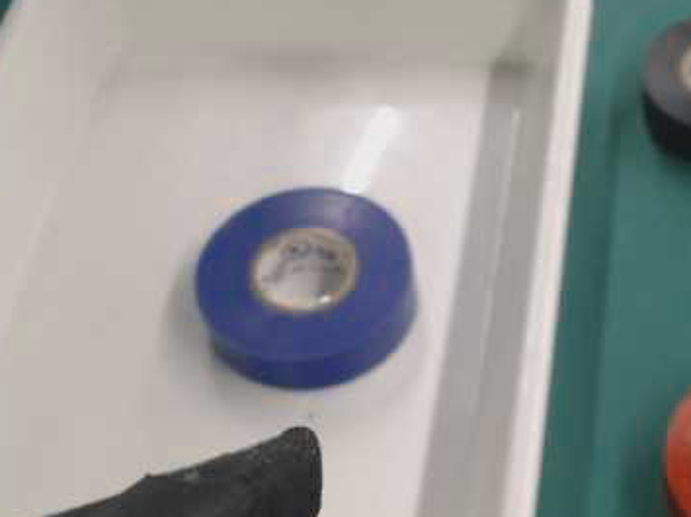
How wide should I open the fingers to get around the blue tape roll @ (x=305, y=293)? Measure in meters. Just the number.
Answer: 0.071
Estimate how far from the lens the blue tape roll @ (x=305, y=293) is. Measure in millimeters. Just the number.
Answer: 426
